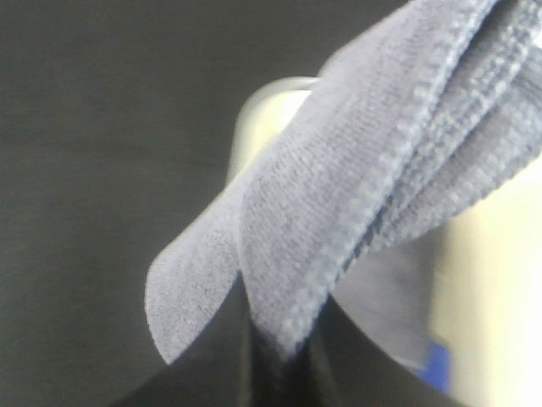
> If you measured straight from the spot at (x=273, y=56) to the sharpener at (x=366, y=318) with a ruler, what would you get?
no sharpener in this image
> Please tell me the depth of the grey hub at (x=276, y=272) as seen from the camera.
not found
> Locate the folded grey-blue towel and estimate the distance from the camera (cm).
(x=381, y=170), 9 centimeters
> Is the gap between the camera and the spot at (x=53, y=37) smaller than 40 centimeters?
no
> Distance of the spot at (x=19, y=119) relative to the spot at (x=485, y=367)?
about 58 centimeters
